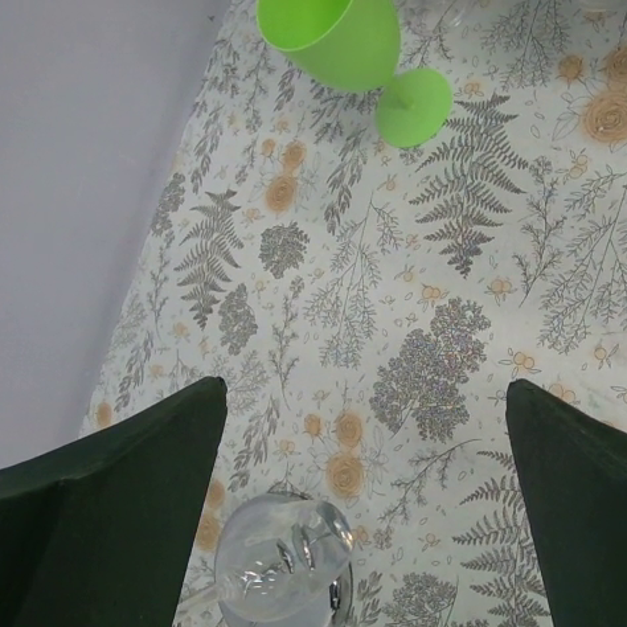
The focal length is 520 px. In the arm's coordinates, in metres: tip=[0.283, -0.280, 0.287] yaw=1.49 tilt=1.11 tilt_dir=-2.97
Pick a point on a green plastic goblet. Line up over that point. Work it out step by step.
Green plastic goblet: at (341, 40)
Spot straight below the gripper: (531, 406)
Error right in the image ≈ -0.078 m
Error up in the image ≈ 0.225 m
Image right, in the arm's axes = (cos(yaw), sin(yaw)) = (cos(1.49), sin(1.49)) = (0.081, 0.997)
Image up, in the arm's axes = (-sin(yaw), cos(yaw)) = (-0.997, 0.081)
Move = error right × image right + error up × image up = -0.078 × (0.081, 0.997) + 0.225 × (-0.997, 0.081) = (-0.231, -0.060) m
New position = tip + move = (0.283, -0.280) + (-0.231, -0.060) = (0.052, -0.340) m
Length of the move = √((-0.231)² + (-0.060)²) = 0.239 m
Already lined up (within 0.02 m)? 0.239 ≥ 0.02, so no
